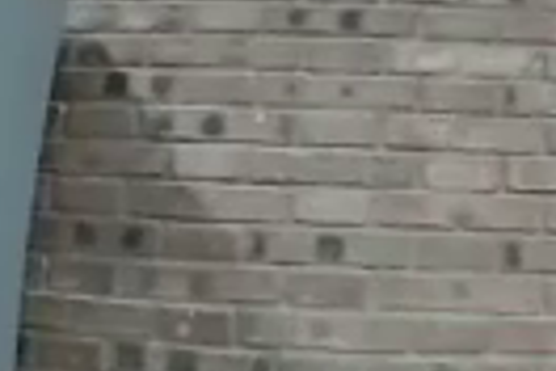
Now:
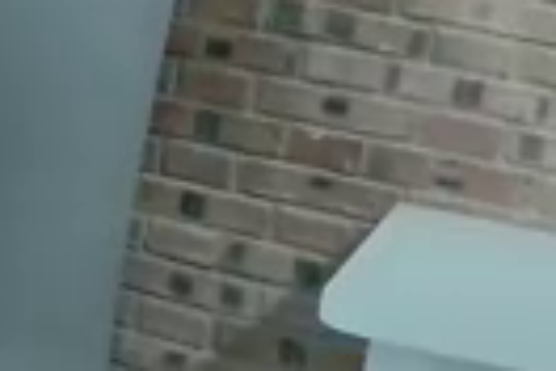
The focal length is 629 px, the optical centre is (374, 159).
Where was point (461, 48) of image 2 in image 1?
[305, 370]
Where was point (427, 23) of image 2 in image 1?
[267, 349]
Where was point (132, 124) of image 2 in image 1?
out of view
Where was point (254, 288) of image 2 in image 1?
out of view
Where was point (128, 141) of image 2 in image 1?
out of view
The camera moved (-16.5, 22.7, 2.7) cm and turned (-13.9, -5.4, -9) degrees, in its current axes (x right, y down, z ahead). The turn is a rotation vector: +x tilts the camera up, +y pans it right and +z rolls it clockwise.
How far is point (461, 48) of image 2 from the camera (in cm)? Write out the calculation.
Same point in image 1: (305, 370)
Lens distortion: too large to triangulate
Depth ≈ 87.1 cm
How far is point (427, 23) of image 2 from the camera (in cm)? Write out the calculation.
Same point in image 1: (267, 349)
Lens distortion: too large to triangulate
Depth ≈ 87.3 cm
